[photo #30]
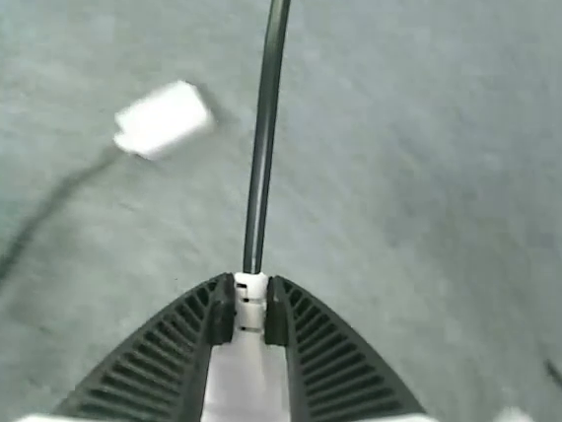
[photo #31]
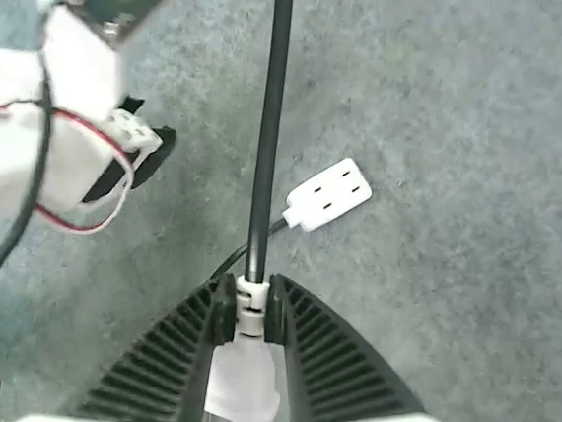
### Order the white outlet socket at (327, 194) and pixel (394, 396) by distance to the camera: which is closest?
pixel (394, 396)

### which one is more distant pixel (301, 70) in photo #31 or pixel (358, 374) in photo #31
pixel (301, 70) in photo #31

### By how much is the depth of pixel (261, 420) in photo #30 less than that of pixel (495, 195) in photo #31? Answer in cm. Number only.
20

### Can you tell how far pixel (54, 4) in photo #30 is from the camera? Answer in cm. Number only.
30

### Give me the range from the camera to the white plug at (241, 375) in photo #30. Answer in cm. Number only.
12

